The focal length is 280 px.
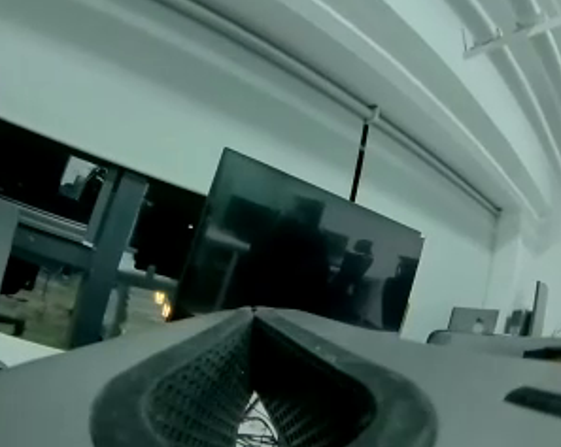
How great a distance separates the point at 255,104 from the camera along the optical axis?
0.919 metres

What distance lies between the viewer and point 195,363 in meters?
0.071

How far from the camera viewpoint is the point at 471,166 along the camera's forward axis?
61.30 inches

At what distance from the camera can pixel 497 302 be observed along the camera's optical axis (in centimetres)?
207.1

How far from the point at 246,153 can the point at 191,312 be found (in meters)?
0.613

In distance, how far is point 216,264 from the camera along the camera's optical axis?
0.450 meters

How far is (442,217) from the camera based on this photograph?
1640 millimetres

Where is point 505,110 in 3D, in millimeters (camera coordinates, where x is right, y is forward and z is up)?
(1435, 1485, 648)

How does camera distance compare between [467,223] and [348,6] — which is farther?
[467,223]

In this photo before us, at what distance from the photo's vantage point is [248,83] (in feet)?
2.940

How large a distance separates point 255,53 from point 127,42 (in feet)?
1.467

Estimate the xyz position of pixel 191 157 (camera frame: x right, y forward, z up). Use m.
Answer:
(-0.270, 0.820, 0.199)

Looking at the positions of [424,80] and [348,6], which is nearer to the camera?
[348,6]

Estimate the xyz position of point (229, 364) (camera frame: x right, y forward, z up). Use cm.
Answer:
(-1.6, 8.9, -4.7)

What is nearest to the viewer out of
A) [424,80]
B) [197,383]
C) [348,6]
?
[197,383]

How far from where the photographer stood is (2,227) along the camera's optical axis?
1.178 feet

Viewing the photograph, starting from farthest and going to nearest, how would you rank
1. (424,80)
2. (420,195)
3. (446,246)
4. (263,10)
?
(446,246) > (420,195) > (424,80) > (263,10)

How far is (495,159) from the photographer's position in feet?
5.488

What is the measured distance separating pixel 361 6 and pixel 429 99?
1.781 ft

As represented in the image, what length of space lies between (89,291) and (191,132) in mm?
569

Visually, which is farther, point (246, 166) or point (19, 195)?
point (19, 195)

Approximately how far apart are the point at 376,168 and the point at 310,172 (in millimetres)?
392

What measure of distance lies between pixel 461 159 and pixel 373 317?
1.294m
